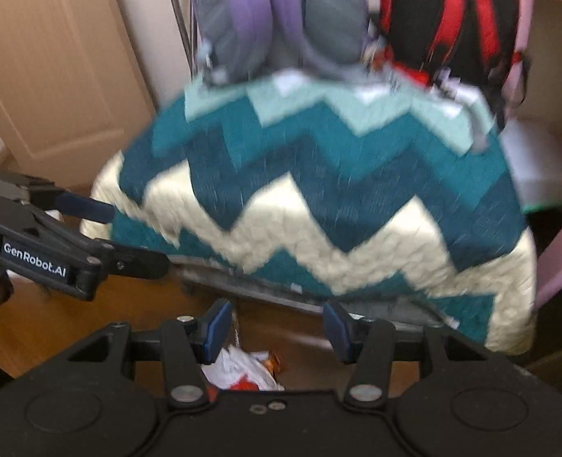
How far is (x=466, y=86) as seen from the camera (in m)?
0.456

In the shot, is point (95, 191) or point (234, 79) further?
point (234, 79)

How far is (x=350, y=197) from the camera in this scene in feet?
1.077

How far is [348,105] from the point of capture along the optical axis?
0.450m

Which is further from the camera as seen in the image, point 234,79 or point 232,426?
point 234,79

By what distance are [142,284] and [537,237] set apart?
92.7 centimetres

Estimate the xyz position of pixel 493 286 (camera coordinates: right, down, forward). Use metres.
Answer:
(0.266, 0.070, 0.307)

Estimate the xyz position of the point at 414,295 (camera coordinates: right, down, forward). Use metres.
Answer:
(0.194, 0.096, 0.401)

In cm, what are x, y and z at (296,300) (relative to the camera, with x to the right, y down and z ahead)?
(3.0, 13.5, 55.4)

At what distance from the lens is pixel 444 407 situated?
0.152ft

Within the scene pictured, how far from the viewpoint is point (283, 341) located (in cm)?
61.3

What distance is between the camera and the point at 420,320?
1.637ft

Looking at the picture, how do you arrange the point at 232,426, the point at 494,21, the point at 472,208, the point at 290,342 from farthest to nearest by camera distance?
the point at 290,342 → the point at 494,21 → the point at 472,208 → the point at 232,426

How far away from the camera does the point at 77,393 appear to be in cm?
4.7

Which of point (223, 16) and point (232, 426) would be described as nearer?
point (232, 426)

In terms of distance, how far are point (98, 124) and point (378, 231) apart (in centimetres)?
95.3

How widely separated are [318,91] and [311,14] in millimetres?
142

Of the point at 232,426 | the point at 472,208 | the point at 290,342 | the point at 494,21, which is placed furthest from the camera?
the point at 290,342

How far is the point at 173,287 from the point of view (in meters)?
0.729

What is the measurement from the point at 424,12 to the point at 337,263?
471 mm

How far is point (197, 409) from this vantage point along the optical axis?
51mm

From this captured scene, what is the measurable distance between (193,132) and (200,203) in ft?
0.495

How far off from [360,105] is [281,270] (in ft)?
0.949
